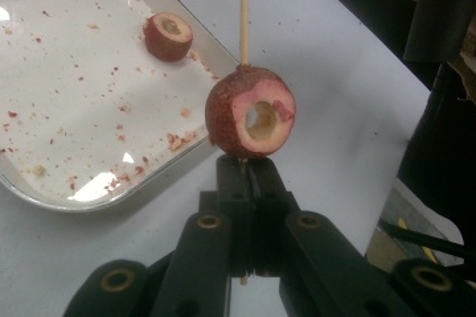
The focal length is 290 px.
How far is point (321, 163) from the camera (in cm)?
21.2
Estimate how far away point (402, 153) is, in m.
0.28
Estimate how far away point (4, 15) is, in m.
0.15
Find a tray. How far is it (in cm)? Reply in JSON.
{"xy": [77, 114], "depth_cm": 14.0}
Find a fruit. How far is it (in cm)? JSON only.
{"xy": [168, 32], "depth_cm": 17.5}
